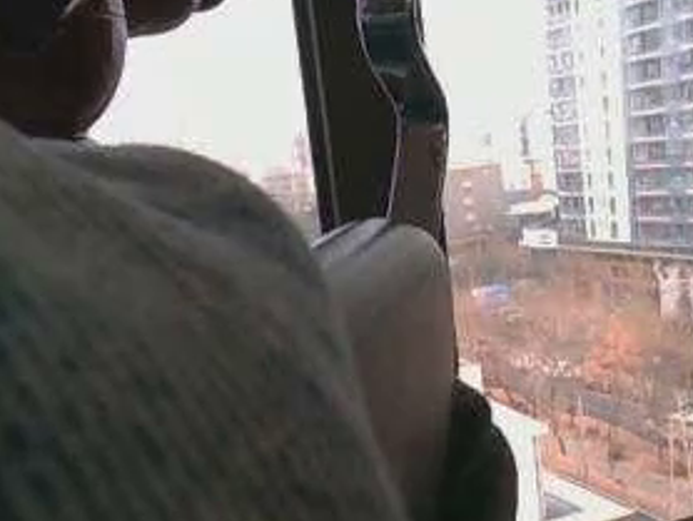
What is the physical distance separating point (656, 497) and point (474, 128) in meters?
0.657

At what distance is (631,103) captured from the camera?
1419mm

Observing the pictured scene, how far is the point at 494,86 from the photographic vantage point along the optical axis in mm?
1341

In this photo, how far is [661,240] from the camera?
145.8 cm

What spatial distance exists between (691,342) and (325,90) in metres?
0.698

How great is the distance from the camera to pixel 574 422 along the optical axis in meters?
1.438

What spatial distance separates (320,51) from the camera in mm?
1248

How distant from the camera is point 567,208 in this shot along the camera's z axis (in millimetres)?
1398

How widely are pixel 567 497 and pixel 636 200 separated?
1.492ft

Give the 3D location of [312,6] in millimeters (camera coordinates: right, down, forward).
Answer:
(-40, -309, 1241)

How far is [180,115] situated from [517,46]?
463mm

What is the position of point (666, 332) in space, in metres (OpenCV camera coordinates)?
(0.492, 0.111, 1.476)

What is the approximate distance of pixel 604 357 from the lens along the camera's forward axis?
144.3cm

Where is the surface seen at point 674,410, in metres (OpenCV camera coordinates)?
(0.515, 0.234, 1.495)

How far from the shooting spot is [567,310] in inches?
55.66

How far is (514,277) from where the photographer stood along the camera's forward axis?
138.0 cm
